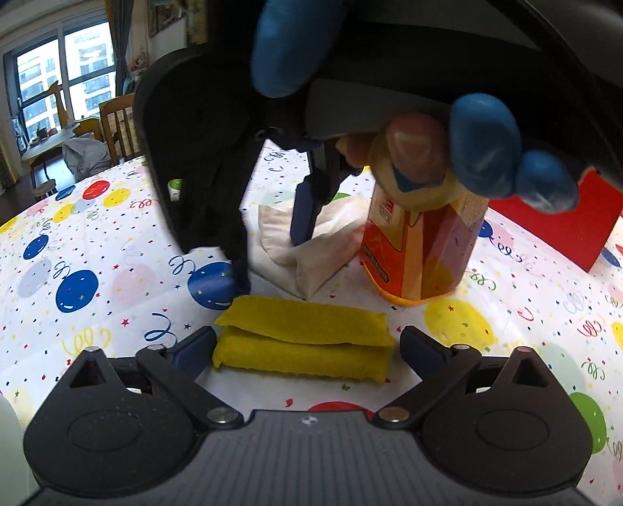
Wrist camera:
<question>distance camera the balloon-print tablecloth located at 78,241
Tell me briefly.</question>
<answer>Estimated at 21.5 cm.</answer>
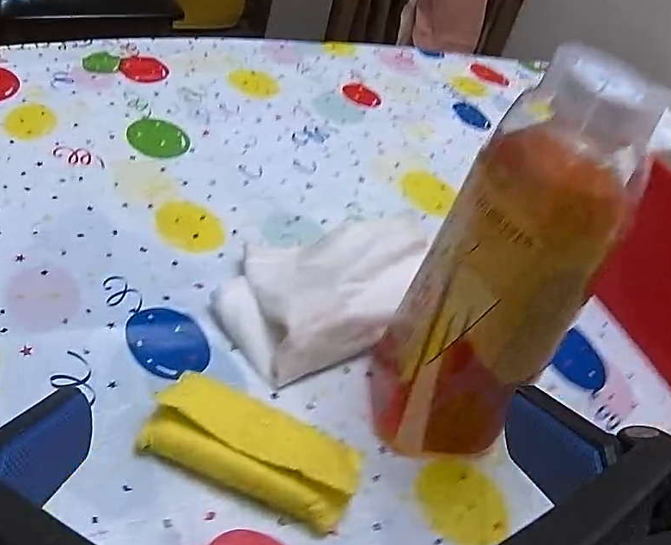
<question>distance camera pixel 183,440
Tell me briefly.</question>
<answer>Estimated at 23.8 cm.</answer>
